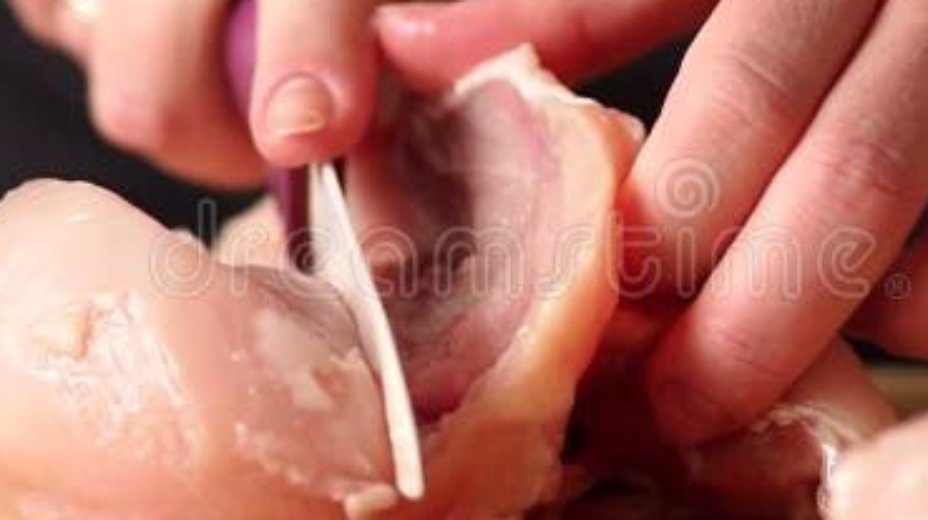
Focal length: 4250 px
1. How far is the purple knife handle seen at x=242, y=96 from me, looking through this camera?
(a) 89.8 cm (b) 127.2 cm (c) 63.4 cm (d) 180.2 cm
a
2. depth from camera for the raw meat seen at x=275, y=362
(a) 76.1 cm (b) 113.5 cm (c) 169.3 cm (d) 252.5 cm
a
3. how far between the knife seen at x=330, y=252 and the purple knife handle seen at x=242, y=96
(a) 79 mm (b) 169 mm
a
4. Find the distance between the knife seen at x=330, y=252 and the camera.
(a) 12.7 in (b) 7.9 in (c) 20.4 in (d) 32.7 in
d
